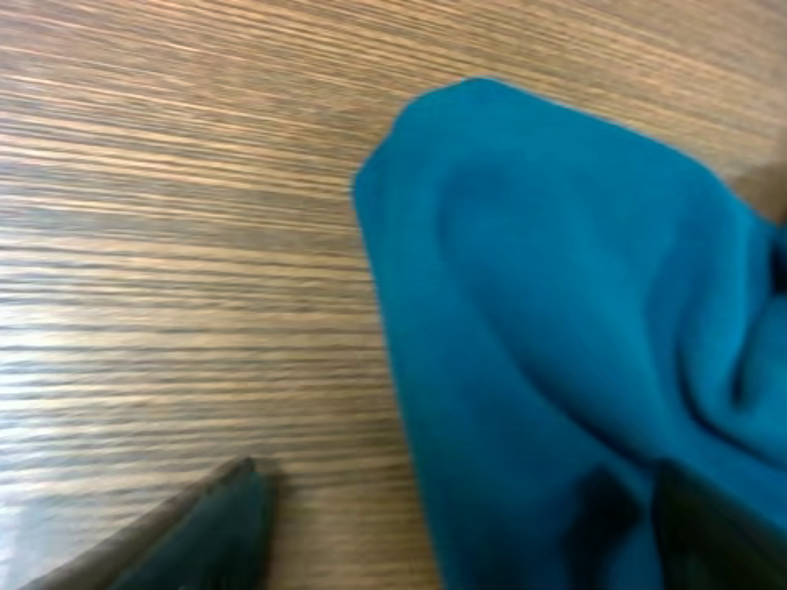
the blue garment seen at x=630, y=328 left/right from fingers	40 mm to the right
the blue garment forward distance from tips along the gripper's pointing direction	36 mm
